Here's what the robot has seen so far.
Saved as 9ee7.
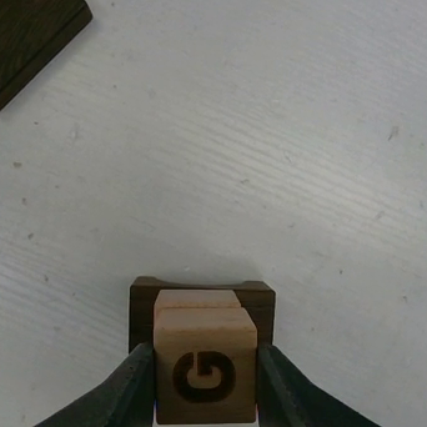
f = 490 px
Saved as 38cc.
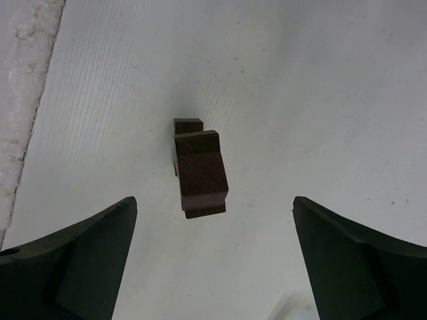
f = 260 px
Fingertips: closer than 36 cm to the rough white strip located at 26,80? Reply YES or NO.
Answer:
YES
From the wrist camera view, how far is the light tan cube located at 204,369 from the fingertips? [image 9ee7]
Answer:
The light tan cube located at 204,369 is 1.1 cm away.
